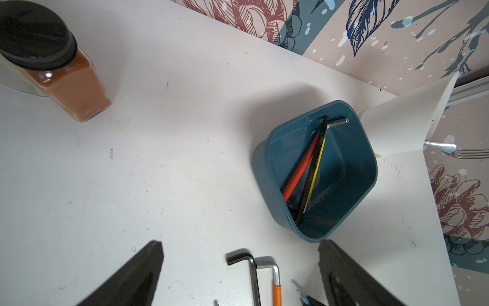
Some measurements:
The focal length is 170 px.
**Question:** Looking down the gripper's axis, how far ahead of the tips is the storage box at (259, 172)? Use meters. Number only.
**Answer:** 0.153

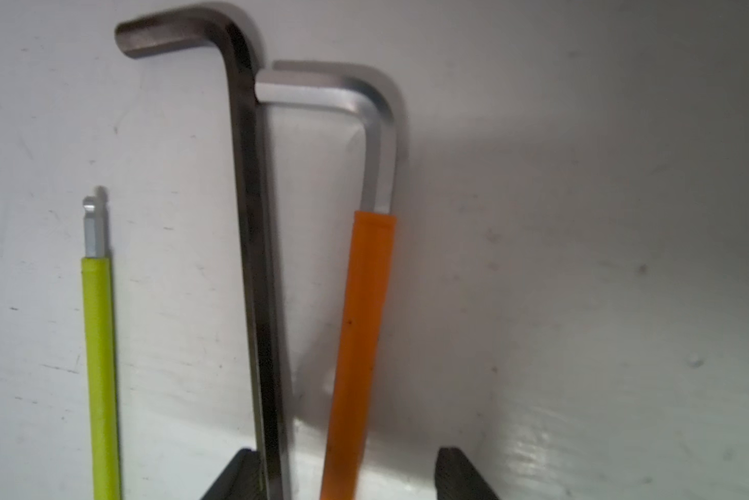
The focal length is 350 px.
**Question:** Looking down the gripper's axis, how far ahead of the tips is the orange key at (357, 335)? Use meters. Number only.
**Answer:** 0.013

